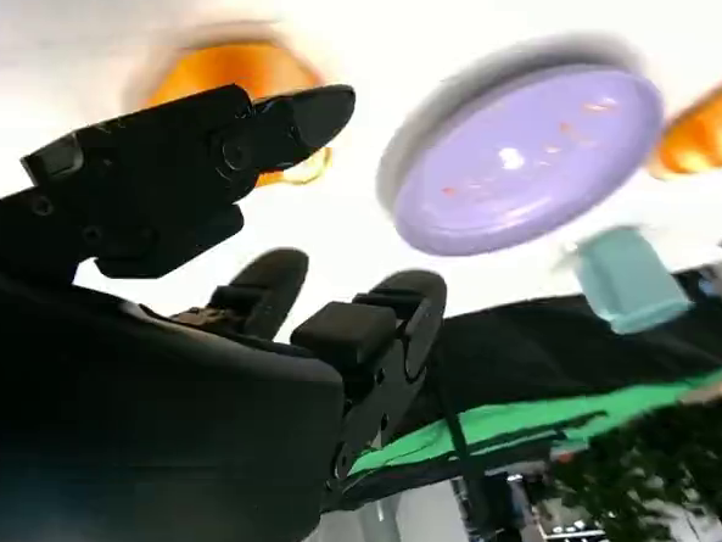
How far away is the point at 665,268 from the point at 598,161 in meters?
0.212

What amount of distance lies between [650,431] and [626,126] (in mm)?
4290

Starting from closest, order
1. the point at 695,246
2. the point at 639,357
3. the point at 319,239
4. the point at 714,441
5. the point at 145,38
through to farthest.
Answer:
the point at 145,38 → the point at 319,239 → the point at 695,246 → the point at 639,357 → the point at 714,441

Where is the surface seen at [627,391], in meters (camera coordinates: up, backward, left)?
(-0.238, -0.944, -0.525)

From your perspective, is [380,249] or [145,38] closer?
[145,38]

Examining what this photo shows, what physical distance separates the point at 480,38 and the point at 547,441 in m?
1.284

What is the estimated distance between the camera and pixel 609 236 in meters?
0.532

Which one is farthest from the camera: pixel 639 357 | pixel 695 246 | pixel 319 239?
pixel 639 357

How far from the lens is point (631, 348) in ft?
3.152

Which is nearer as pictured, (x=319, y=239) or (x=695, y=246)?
(x=319, y=239)

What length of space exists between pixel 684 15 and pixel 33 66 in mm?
358

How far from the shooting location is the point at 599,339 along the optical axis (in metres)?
0.960

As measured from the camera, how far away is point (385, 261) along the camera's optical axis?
0.445 m

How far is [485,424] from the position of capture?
3.026 feet

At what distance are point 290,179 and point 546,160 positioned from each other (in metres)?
0.206

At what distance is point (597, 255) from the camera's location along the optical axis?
0.532m

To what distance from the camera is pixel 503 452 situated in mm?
1228

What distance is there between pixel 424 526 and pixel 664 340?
5.875 feet

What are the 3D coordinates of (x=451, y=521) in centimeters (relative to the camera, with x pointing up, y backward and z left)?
(-124.9, -236.8, -44.6)

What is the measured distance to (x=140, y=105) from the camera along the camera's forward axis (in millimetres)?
243

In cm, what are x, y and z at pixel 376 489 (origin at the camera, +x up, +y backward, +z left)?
(-52.3, -114.0, -3.7)

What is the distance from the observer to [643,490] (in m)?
3.766

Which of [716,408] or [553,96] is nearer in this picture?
[553,96]
